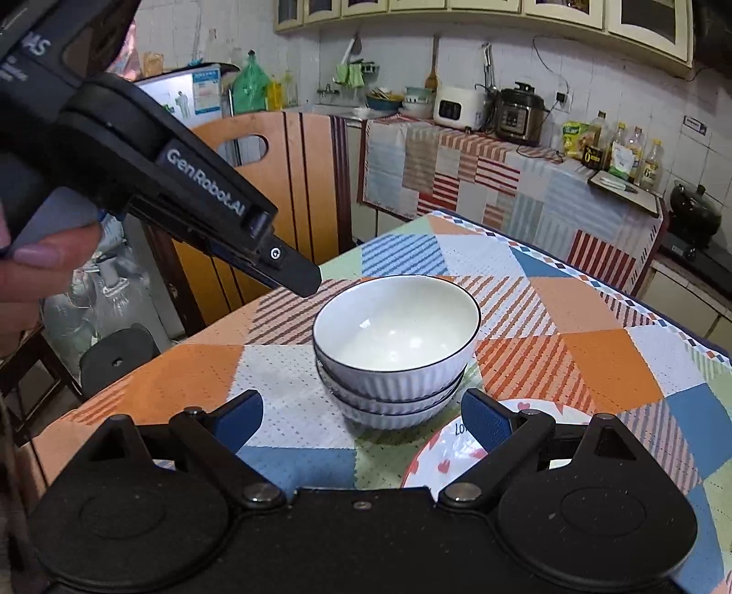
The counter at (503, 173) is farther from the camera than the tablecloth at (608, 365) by 797 millimeters.
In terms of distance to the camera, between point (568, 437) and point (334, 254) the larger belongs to point (334, 254).
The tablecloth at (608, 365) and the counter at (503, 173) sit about 1032 millimeters from each other.
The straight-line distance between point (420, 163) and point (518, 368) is 1268 millimeters.
